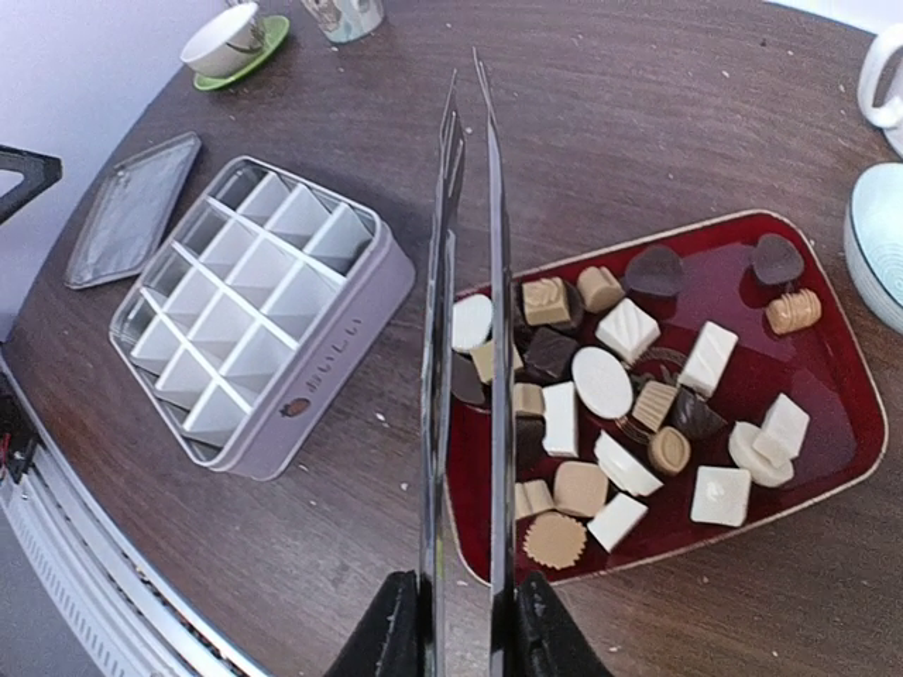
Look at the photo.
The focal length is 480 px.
Input: If something struck the white divided box near [233, 381] on its right as seen in the photo, would the white divided box near [233, 381] move toward the edge or the middle of the frame?
Output: The edge
Input: Would lifting the red tray near [816, 366] straight up in the picture leave it on the right side of the image?
Output: Yes
